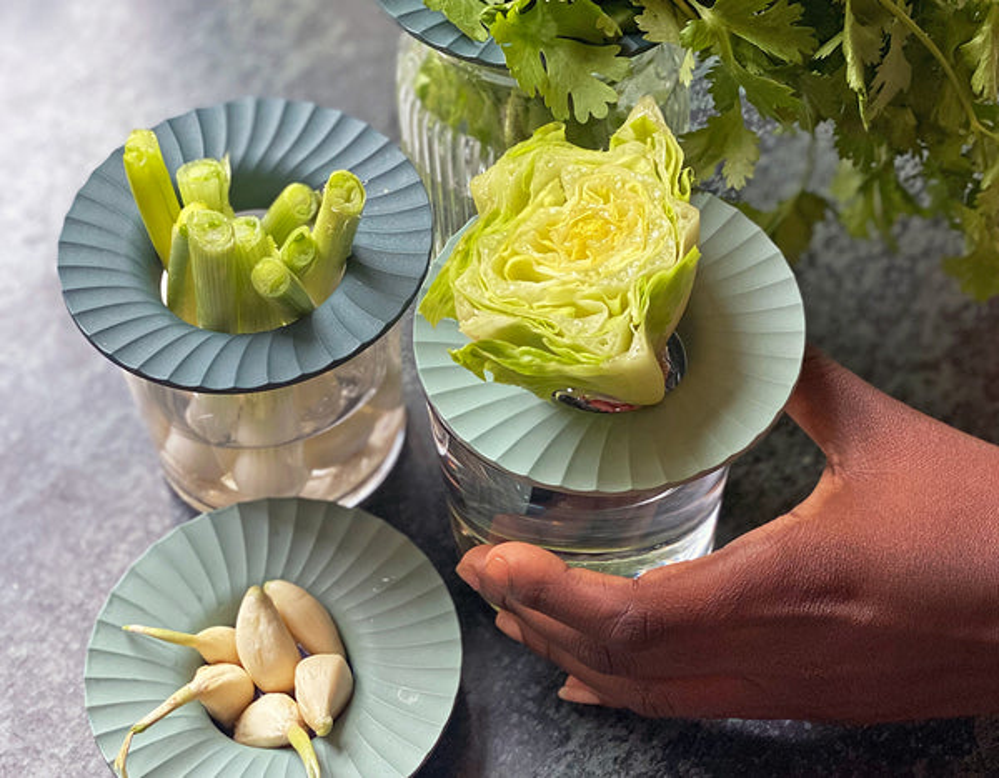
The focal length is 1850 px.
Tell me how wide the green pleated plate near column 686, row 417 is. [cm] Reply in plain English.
The real-world width of the green pleated plate near column 686, row 417 is close to 11.1 cm.

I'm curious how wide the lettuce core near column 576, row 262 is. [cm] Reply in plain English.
The width across the lettuce core near column 576, row 262 works out to 7.1 cm.

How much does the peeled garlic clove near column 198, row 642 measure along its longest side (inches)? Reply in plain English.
The real-world length of the peeled garlic clove near column 198, row 642 comes to approximately 1.5 in.

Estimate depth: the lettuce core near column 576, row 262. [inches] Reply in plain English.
The lettuce core near column 576, row 262 appears at a camera distance of 21.7 in.

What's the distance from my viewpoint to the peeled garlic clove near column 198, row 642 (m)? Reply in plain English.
Looking through the camera, the peeled garlic clove near column 198, row 642 is about 0.606 m away.

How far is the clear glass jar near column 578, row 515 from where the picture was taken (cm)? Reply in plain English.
The camera is separated from the clear glass jar near column 578, row 515 by 60.0 cm.

